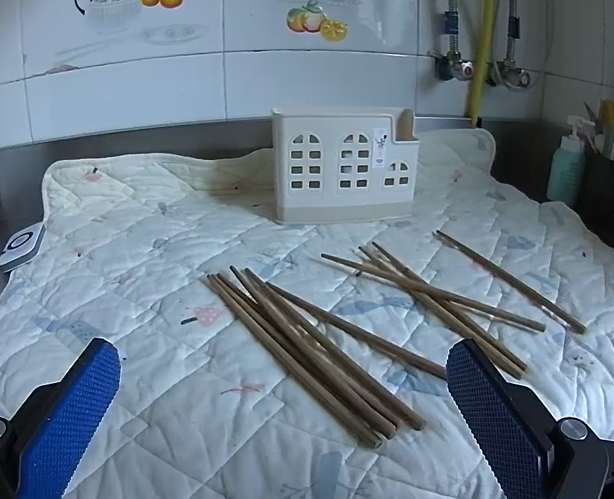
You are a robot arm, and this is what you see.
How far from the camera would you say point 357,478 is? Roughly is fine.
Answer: about 21 centimetres
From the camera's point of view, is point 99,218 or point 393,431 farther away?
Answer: point 99,218
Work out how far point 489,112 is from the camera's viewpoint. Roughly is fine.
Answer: about 71 centimetres
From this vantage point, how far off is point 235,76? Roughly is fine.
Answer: about 58 centimetres
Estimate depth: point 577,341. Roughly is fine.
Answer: about 30 centimetres
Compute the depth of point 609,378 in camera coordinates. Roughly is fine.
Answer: about 26 centimetres
